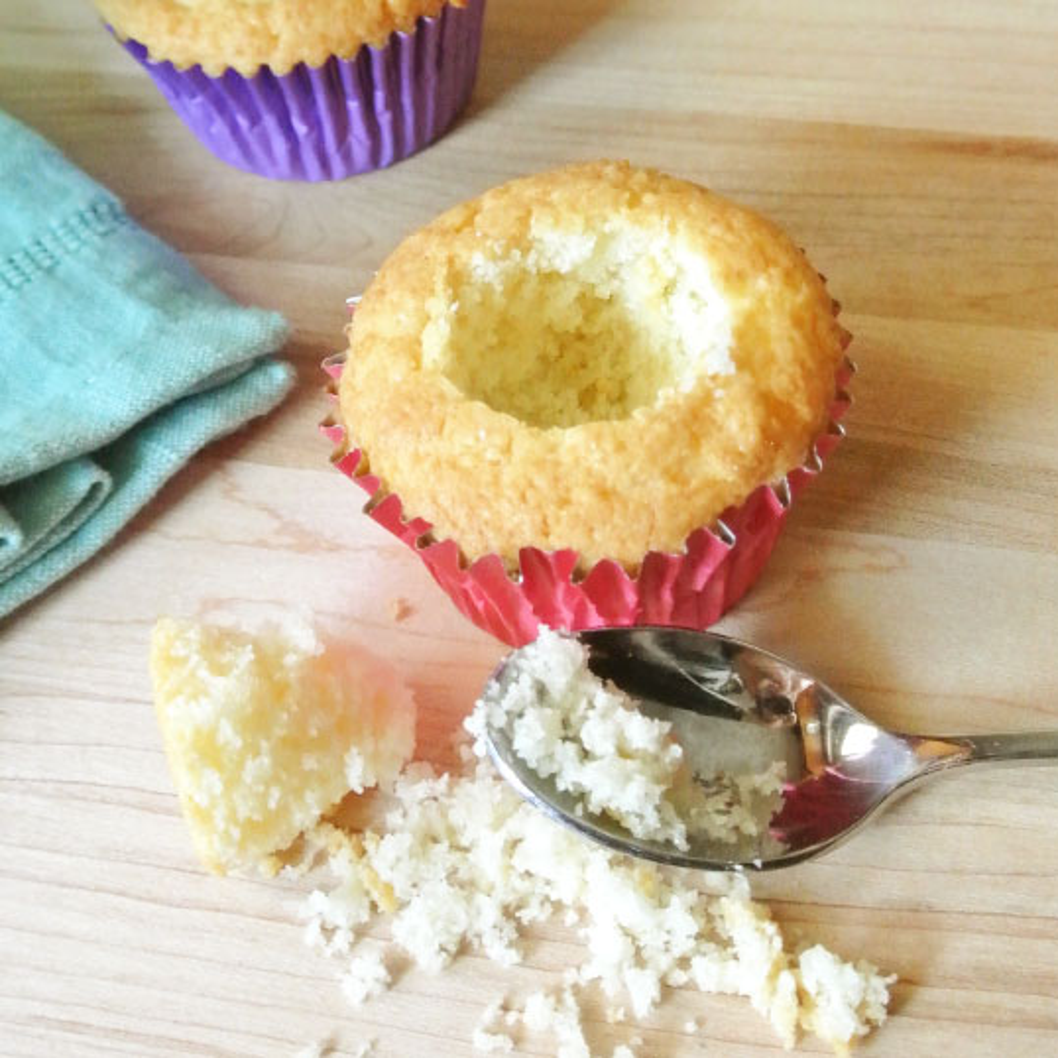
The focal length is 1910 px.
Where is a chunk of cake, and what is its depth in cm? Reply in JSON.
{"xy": [272, 732], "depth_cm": 24.9}
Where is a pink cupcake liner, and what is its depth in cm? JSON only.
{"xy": [604, 583], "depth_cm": 25.4}
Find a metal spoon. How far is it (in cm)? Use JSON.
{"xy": [815, 746], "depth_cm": 25.6}
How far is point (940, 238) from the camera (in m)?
0.32
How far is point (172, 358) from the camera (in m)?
0.29
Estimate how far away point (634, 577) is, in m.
0.25
